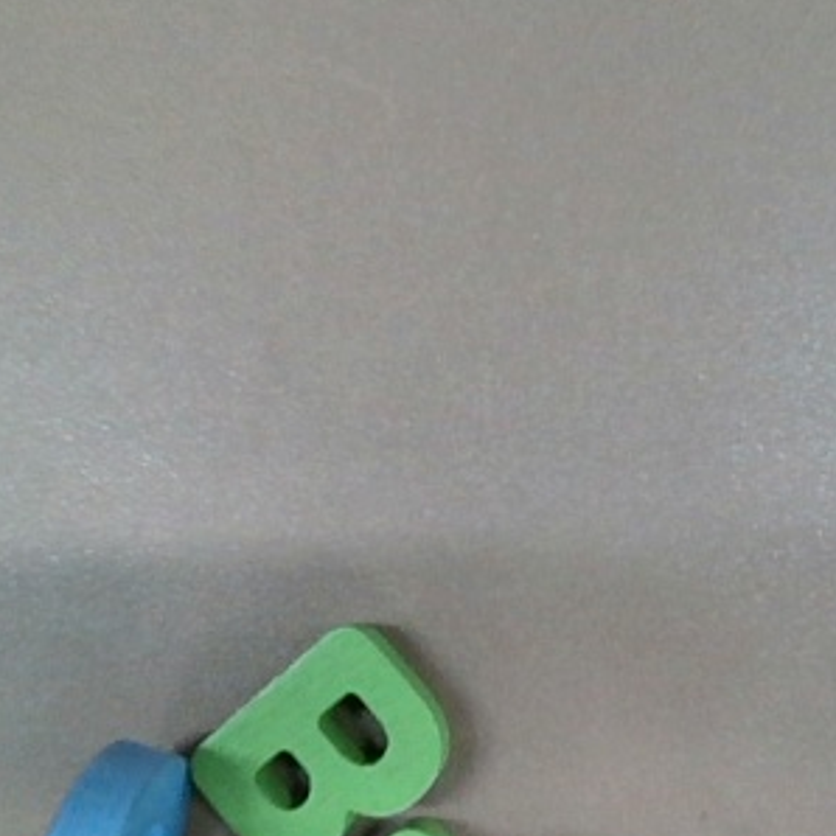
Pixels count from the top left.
Along whichever side is longest, how long is the green letter at <284, 770>?
1: 2.3 inches
2: 1.3 inches
3: 4.3 inches
2

Determine the physical width of the green letter at <284, 770>.
1: 0.9 inches
2: 1.9 inches
1

